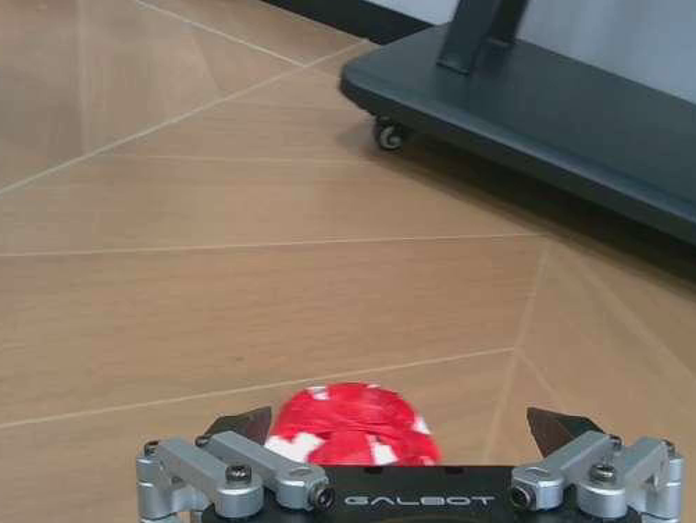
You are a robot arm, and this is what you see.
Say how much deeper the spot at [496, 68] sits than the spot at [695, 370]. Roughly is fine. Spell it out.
two hundred fifty-eight millimetres
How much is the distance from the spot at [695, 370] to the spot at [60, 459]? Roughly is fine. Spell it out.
four hundred fifty-four millimetres
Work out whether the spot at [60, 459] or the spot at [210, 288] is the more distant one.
the spot at [210, 288]
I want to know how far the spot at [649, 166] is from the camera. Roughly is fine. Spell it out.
five hundred twenty-nine millimetres
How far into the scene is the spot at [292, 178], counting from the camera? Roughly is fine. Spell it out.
five hundred thirty-six millimetres
